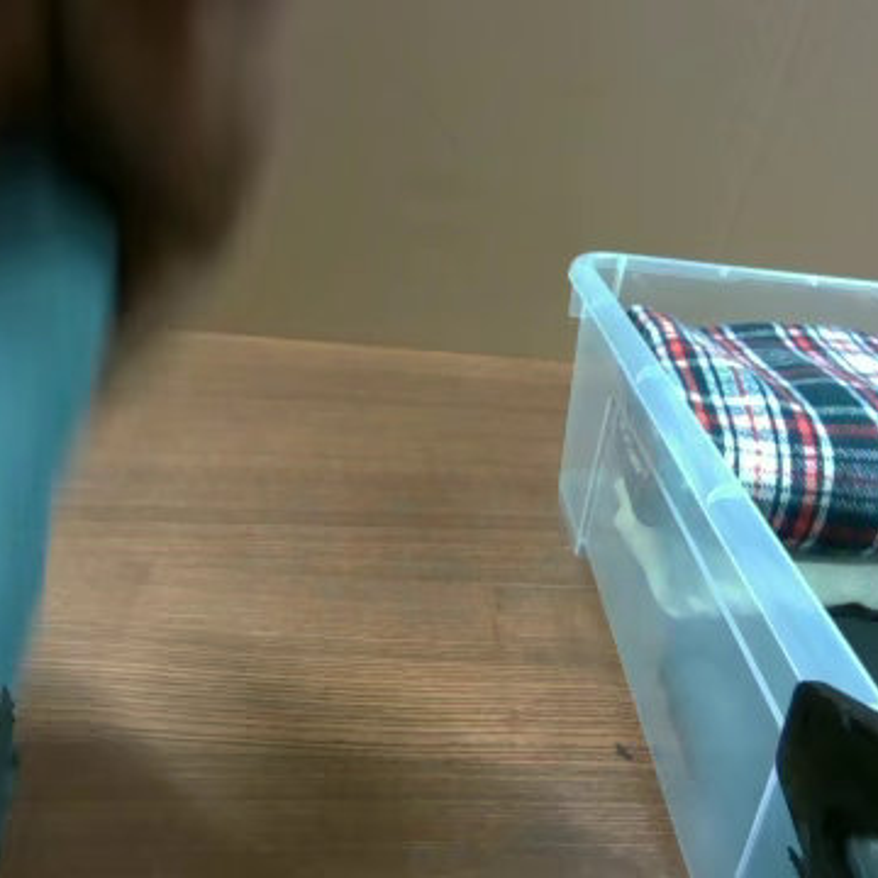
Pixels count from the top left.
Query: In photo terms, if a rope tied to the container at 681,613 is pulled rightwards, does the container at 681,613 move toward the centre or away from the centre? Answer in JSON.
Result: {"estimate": "away from the centre"}
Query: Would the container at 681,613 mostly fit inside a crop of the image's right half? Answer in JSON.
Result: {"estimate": "yes"}
